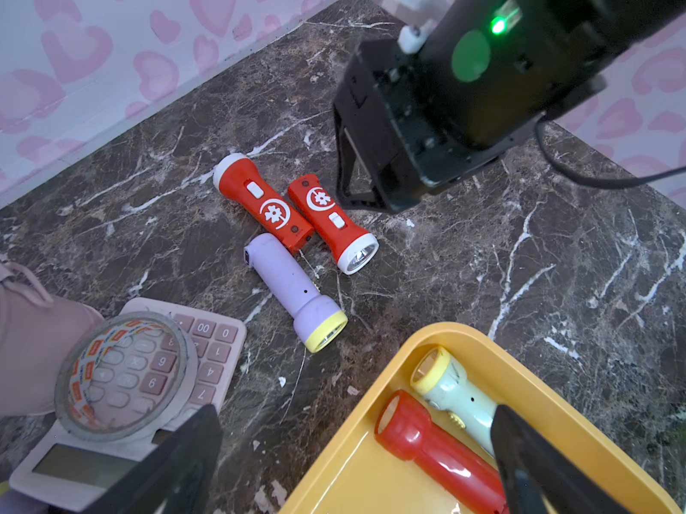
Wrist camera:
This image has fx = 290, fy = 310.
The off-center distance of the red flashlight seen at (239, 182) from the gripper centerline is 12 cm to the left.
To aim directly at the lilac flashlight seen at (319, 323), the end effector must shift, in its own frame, down.
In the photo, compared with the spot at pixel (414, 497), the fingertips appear higher.
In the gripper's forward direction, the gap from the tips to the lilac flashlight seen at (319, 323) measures 14 cm.
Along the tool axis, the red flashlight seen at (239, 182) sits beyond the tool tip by 24 cm.
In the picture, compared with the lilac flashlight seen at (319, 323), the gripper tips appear lower.
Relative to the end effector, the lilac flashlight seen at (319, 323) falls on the left.
